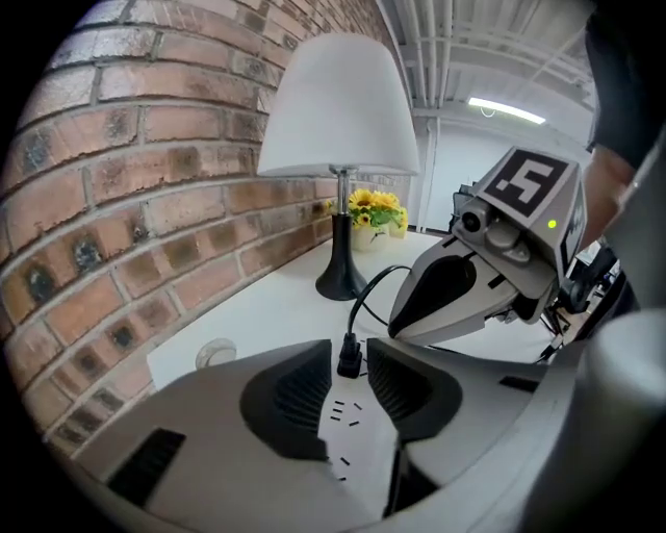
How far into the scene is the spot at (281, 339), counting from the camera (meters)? 0.181 m
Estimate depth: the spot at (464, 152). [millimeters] 2318 mm
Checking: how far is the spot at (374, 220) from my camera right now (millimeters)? 352 mm
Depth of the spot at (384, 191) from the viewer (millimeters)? 1105 mm
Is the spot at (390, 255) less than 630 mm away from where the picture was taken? Yes
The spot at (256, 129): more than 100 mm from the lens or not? Yes
